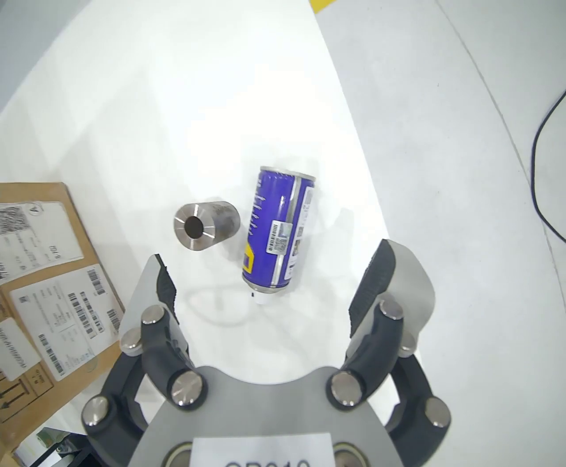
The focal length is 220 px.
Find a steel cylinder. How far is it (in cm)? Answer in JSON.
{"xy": [207, 220], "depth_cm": 16.4}
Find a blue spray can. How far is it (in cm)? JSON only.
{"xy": [277, 230], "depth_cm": 15.9}
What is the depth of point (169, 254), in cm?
24.5
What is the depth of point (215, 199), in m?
0.216
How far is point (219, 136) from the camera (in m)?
0.200
